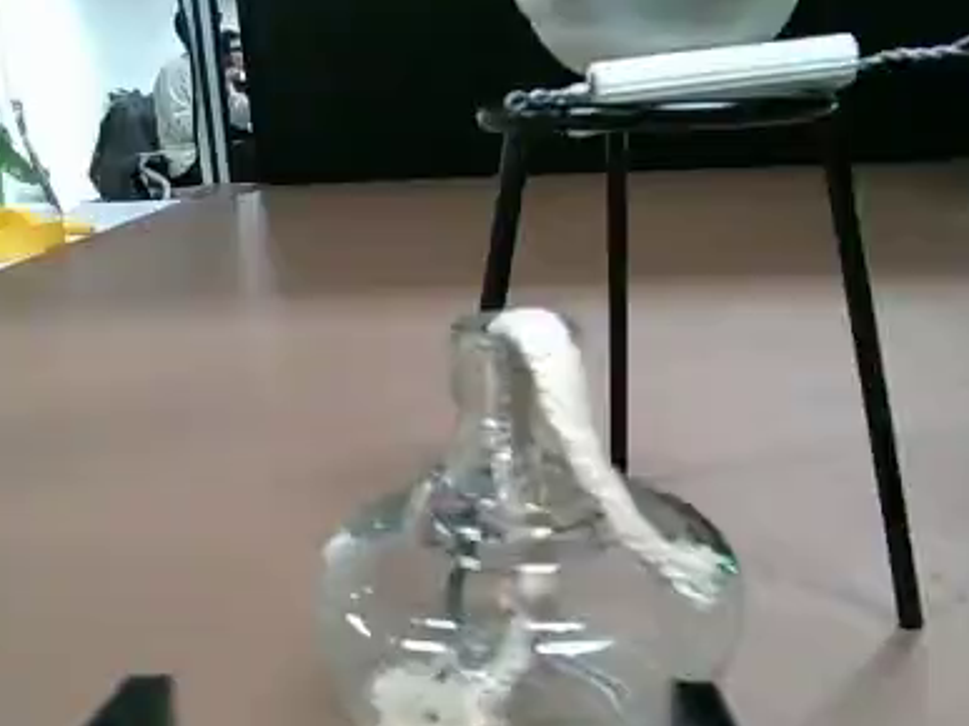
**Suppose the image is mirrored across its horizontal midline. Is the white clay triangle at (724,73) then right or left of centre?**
right

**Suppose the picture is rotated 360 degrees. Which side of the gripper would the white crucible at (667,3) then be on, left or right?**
right

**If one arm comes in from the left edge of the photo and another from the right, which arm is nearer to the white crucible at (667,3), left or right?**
right

